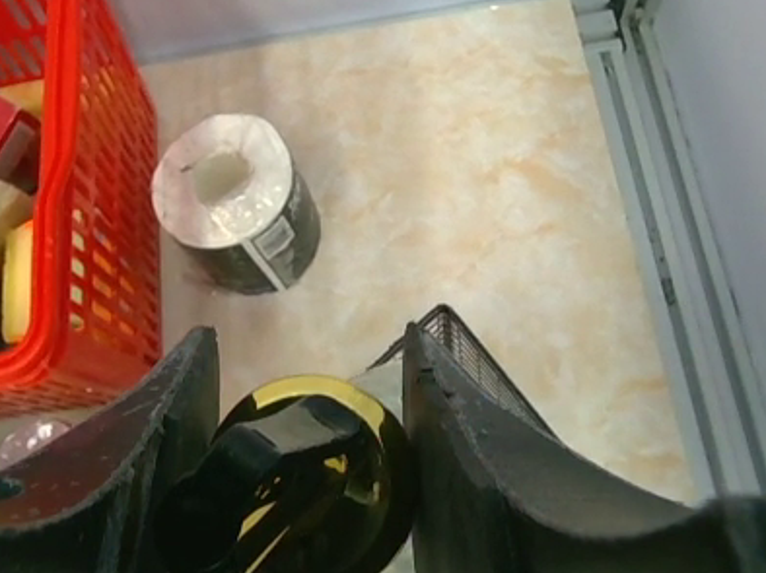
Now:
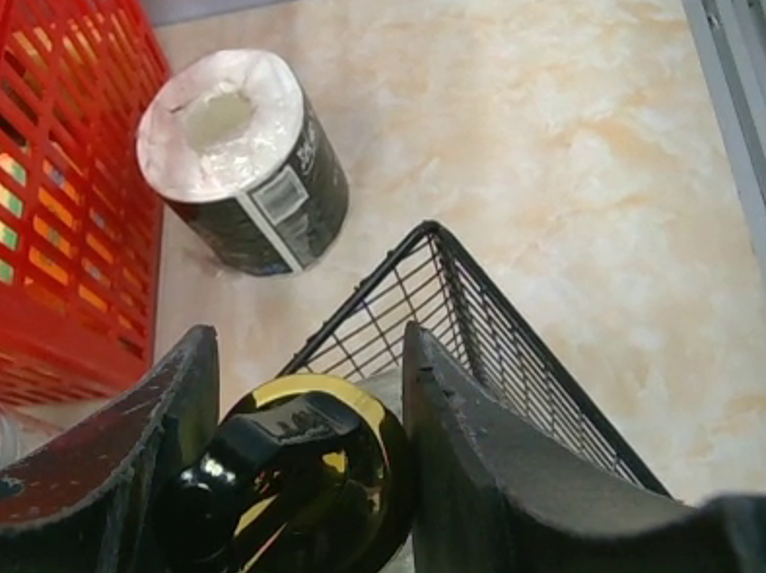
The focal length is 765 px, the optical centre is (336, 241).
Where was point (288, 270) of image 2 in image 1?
[274, 290]
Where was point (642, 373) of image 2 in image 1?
[556, 366]
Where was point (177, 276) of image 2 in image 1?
[177, 294]
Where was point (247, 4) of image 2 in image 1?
[218, 45]
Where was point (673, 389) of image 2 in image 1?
[579, 377]
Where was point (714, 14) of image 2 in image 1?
[609, 65]
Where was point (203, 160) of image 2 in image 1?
[212, 213]
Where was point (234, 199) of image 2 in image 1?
[240, 244]
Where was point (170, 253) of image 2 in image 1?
[169, 275]
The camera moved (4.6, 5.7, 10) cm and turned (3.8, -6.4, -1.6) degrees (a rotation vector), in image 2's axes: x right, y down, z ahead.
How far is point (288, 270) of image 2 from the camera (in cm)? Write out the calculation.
Match in image 1: (274, 290)
Lens distortion: small
Corrected for the turn = (274, 290) rotated by (-3.8, 6.4, 1.6) degrees = (357, 340)
Shift in y = 340 - 270 = 70 px
Pixels from centre = 340 - 241 = 99 px
Depth = (focal length * move down - pixels from centre * move ahead) / shift = (765 * 5.7 - 99 * 10) / 70 = (4360.5 - 990) / 70 = 3370.5 / 70 = 48.1 cm
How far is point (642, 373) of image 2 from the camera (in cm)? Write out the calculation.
Match in image 1: (556, 366)
Lens distortion: small
Corrected for the turn = (556, 366) rotated by (-3.8, 6.4, 1.6) degrees = (651, 433)
Shift in y = 433 - 373 = 60 px
Pixels from centre = 433 - 241 = 192 px
Depth = (focal length * move down - pixels from centre * move ahead) / shift = (765 * 5.7 - 192 * 10) / 60 = (4360.5 - 1920) / 60 = 2440.5 / 60 = 40.7 cm
